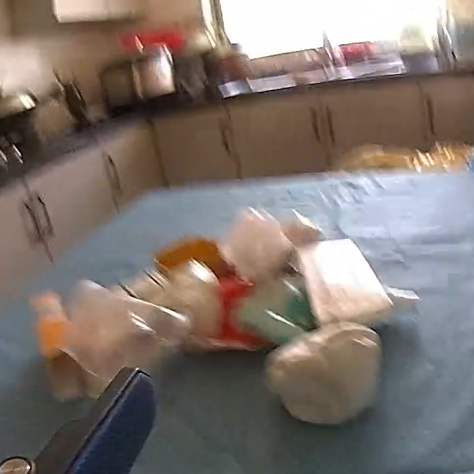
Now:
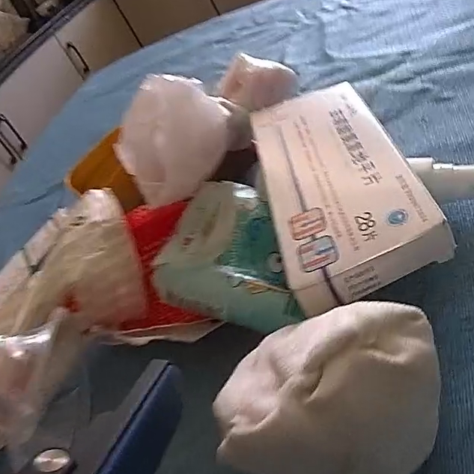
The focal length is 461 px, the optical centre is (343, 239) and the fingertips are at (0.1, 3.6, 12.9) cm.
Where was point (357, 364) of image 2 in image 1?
[349, 341]
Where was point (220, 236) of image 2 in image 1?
[276, 302]
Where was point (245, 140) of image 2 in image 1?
[289, 260]
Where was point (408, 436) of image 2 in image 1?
[363, 383]
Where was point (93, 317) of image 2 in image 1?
[186, 327]
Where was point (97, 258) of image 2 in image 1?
[200, 296]
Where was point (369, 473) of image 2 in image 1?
[342, 397]
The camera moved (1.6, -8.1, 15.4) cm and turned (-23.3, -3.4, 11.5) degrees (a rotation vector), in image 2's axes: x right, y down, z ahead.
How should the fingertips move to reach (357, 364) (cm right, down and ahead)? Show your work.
In image 1: (349, 341)
Lens distortion: small
Without the rotation = (349, 341) rotated by (23.3, 3.4, -11.5) degrees = (378, 146)
Disparity in y = 146 - 364 = -218 px
Pixels from centre = 146 - 239 = -93 px
Depth = (focal length * move down - pixels from centre * move ahead) / disparity = (461 * (-8.1) - (-93) * 15.4) / (-218) = (-3734.1 - (-1432.2)) / (-218) = -2301.9 / (-218) = 10.6 cm
Right of the camera = (x - centre x) * depth / focal length = (357 - 343) * 10.6 / 461 = 0.3 cm
Down from the camera = (y - centre y) * depth / focal length = (364 - 239) * 10.6 / 461 = 2.9 cm
Offset = (right, down, depth) - fingertips = (0.3, 2.9, 10.6) - (0.1, 3.6, 12.9) = (0.2, -0.7, -2.3) cm
If I closed now, would that point be between the fingertips? maybe
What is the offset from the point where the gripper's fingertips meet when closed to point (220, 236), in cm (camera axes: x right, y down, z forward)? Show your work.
In image 1: (276, 302)
Lens distortion: small
Without the rotation = (276, 302) rotated by (23.3, 3.4, -11.5) degrees = (298, 122)
Disparity in y = 122 - 236 = -114 px
Pixels from centre = 122 - 239 = -117 px
Depth = (focal length * move down - pixels from centre * move ahead) / disparity = (461 * (-8.1) - (-117) * 15.4) / (-114) = (-3734.1 - (-1801.8)) / (-114) = -1932.3 / (-114) = 16.9 cm
Right of the camera = (x - centre x) * depth / focal length = (220 - 343) * 16.9 / 461 = -4.5 cm
Down from the camera = (y - centre y) * depth / focal length = (236 - 239) * 16.9 / 461 = -0.1 cm
Offset = (right, down, depth) - fingertips = (-4.5, -0.1, 16.9) - (0.1, 3.6, 12.9) = (-4.6, -3.7, 4.0) cm
If I closed now, would that point be between the fingertips? no
